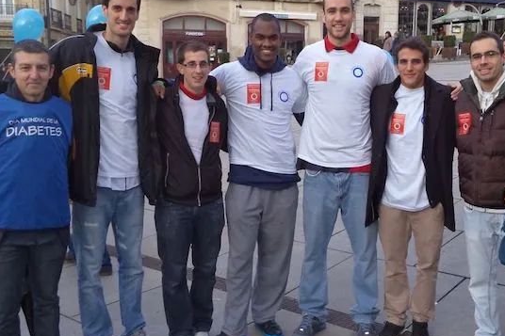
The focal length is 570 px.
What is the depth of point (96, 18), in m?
7.553
